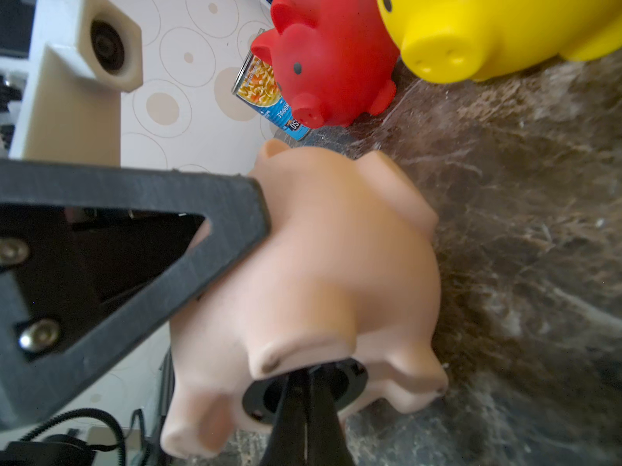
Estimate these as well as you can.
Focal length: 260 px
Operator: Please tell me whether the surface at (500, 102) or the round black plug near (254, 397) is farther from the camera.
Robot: The surface at (500, 102).
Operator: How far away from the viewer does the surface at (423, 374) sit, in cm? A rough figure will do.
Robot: 8 centimeters.
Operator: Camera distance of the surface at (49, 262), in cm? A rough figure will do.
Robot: 7 centimeters.
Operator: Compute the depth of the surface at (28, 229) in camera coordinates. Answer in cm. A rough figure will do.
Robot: 7 centimeters.
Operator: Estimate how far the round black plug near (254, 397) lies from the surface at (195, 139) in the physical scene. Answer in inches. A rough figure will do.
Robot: 22 inches.
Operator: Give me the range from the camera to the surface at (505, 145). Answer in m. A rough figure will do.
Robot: 0.12 meters.
